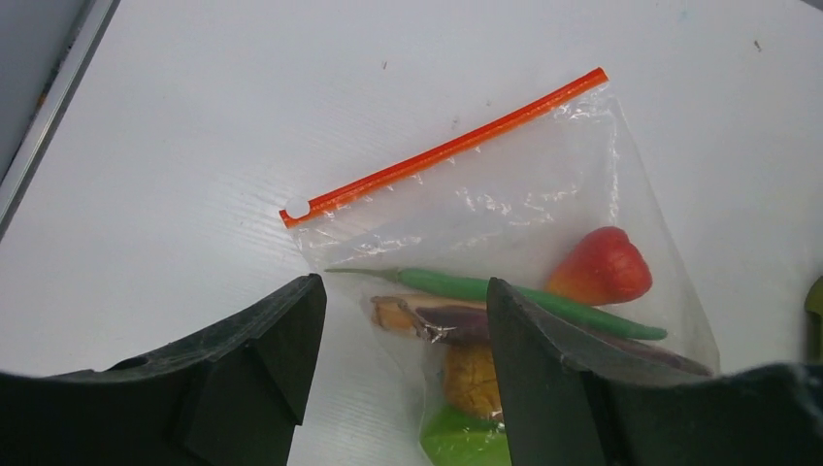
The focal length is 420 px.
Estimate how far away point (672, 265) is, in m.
0.367
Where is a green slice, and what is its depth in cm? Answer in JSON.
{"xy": [460, 442], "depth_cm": 26.8}
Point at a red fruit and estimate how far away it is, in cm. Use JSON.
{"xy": [602, 267], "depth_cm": 30.2}
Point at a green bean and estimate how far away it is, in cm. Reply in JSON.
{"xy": [454, 285], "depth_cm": 30.8}
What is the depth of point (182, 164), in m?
0.301
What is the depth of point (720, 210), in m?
0.383
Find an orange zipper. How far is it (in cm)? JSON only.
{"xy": [444, 150], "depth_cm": 32.3}
